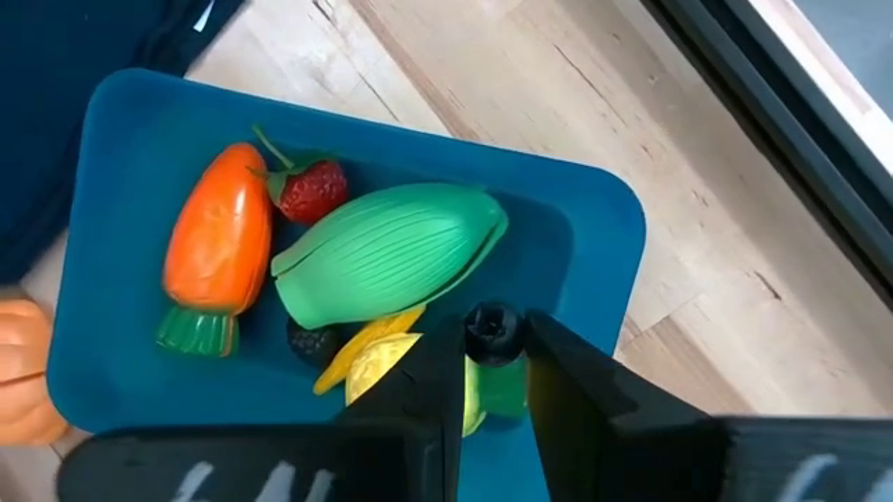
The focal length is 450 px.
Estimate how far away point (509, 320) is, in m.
0.097
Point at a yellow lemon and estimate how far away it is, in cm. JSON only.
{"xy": [383, 353], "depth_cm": 16.9}
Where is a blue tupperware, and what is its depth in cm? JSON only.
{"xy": [162, 123], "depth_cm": 17.0}
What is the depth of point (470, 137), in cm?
20.2
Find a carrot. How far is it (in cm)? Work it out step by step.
Location: (218, 248)
Edges: (193, 353), (245, 144)
Apparent size = √((245 - 193)² + (353 - 144)²) = 215 px
Actual size ≈ 8.9 cm
Depth = focal length × actual size / apparent size = 450 × 8.9 / 215 = 18.6 cm
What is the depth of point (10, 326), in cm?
21.3
